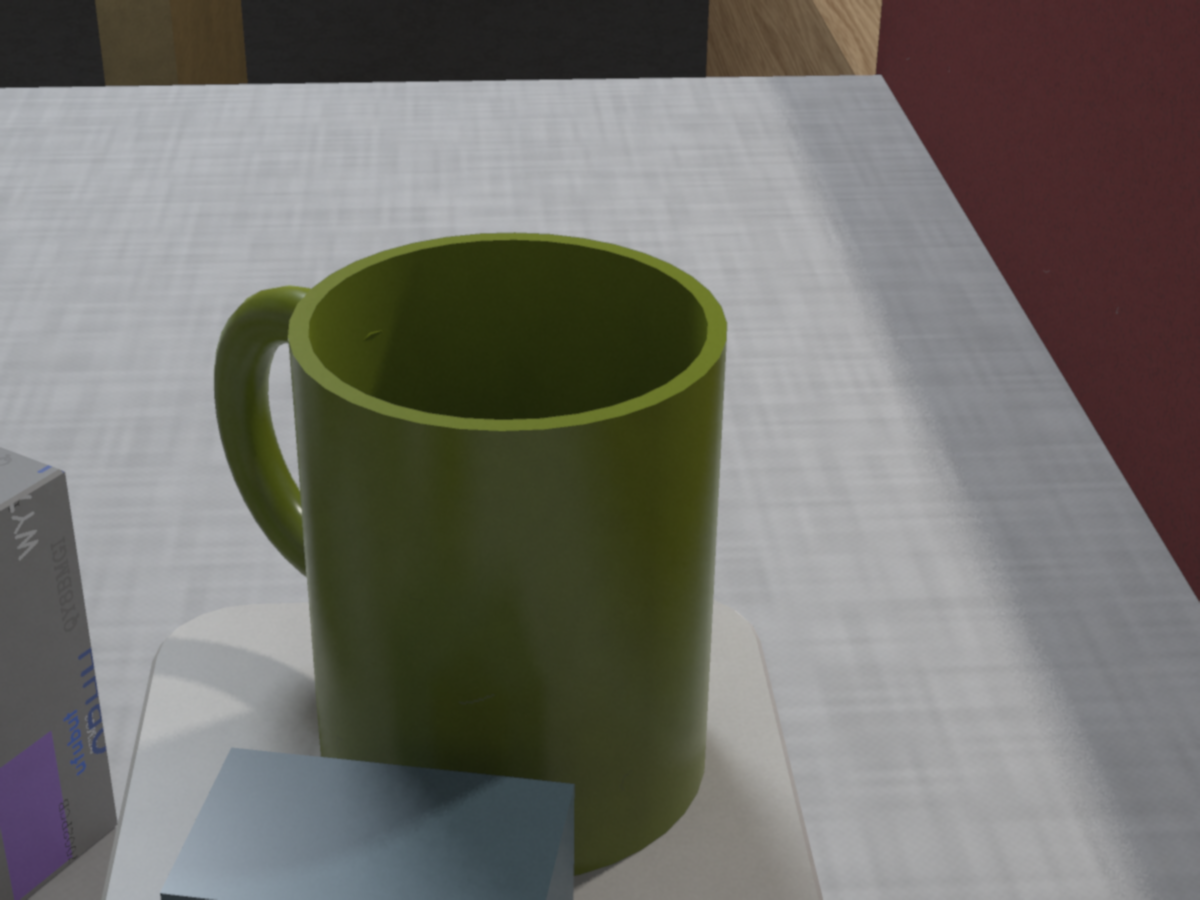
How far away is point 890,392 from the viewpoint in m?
0.629

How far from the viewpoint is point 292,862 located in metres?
0.267

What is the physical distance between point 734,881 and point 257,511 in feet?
0.361

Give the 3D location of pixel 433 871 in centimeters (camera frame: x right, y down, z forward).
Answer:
(-2.3, 5.8, 26.6)

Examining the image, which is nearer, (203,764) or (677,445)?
(677,445)

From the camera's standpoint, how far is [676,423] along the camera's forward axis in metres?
0.277

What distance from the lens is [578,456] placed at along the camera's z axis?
0.269m

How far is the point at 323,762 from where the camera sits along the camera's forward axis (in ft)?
0.936

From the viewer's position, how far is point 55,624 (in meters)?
0.406

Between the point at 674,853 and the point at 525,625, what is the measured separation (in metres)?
0.056

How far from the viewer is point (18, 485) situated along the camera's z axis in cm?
38.9

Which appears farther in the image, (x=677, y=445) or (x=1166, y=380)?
(x=1166, y=380)

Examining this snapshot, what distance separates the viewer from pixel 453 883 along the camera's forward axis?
264 mm

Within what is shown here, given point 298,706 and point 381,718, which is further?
point 298,706

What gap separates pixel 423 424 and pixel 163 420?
0.359 metres

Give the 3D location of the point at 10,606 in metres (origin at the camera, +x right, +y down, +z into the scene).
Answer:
(-0.120, 0.032, 0.393)

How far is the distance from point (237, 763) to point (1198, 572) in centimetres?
32.7
